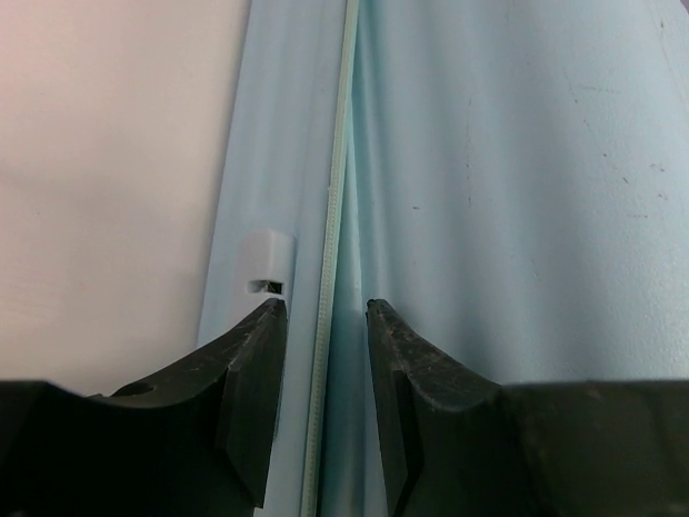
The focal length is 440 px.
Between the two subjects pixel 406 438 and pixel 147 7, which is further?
pixel 147 7

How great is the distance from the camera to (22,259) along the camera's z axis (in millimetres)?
186

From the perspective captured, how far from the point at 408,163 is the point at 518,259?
0.181 ft

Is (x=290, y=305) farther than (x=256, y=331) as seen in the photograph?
Yes

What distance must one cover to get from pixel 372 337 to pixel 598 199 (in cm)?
9.0

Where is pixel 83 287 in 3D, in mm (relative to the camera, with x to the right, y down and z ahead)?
(-123, 13, 202)

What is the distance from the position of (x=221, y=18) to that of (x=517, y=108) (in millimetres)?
200

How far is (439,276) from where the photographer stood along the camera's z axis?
0.156 metres

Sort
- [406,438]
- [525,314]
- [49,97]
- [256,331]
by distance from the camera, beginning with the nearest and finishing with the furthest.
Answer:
[406,438]
[256,331]
[525,314]
[49,97]

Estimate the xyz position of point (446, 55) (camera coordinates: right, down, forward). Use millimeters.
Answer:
(42, -84, 176)

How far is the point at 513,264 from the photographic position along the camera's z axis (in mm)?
150

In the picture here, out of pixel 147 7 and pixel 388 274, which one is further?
pixel 147 7

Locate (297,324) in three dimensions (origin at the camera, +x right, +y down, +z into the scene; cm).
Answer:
(-1.7, 2.2, 15.2)

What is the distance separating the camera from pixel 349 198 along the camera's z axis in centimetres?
17.2

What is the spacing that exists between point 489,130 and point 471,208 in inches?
1.25

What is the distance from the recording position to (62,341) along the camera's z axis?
0.194m

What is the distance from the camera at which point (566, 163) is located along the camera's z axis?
0.150m

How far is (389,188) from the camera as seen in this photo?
17.0 cm

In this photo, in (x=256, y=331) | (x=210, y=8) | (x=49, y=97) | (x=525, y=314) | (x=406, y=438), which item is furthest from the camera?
(x=210, y=8)

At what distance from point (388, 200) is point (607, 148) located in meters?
0.078

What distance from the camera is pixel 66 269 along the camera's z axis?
0.198 metres

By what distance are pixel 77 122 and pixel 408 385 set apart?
0.208 metres

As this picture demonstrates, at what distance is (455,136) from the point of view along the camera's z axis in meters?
0.166
